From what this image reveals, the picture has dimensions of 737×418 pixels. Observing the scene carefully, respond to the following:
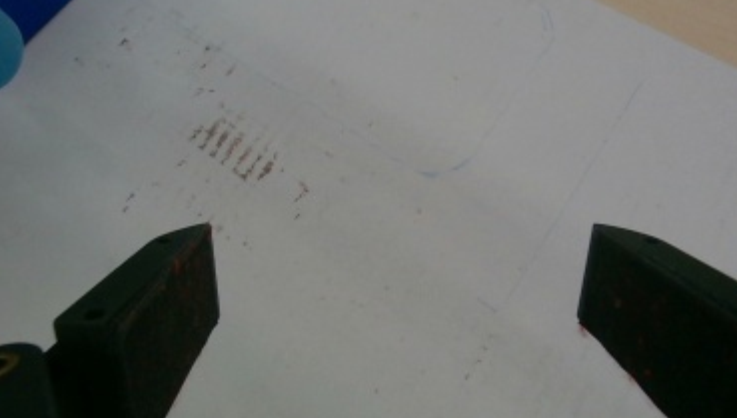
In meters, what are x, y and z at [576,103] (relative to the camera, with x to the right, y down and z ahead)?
(0.151, -0.077, 0.322)

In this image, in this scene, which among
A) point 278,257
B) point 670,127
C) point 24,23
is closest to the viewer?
point 278,257

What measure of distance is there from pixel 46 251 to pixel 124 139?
0.097 metres

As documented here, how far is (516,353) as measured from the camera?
26.6 cm

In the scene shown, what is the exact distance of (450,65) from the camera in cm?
33.6

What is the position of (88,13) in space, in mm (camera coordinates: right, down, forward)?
(-239, -167, 366)

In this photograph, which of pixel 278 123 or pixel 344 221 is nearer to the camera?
pixel 344 221

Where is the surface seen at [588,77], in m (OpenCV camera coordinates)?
(0.163, -0.098, 0.328)

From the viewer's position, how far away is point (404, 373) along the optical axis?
10.41 inches

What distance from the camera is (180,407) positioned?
26.0 centimetres

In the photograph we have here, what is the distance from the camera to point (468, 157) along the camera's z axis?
31.0 centimetres

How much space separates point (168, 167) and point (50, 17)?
18.8cm

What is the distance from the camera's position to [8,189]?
31.5 cm

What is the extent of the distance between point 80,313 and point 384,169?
0.257 m

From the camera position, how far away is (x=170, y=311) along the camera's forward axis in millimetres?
75

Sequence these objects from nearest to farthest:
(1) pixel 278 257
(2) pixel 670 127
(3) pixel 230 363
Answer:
(3) pixel 230 363 < (1) pixel 278 257 < (2) pixel 670 127

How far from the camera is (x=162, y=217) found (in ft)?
0.994

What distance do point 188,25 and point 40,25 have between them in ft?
0.418

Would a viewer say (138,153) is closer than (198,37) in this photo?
Yes

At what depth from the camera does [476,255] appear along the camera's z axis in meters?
0.287

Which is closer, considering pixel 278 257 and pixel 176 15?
pixel 278 257

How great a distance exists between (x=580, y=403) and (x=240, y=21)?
367 millimetres

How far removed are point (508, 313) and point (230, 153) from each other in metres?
0.222
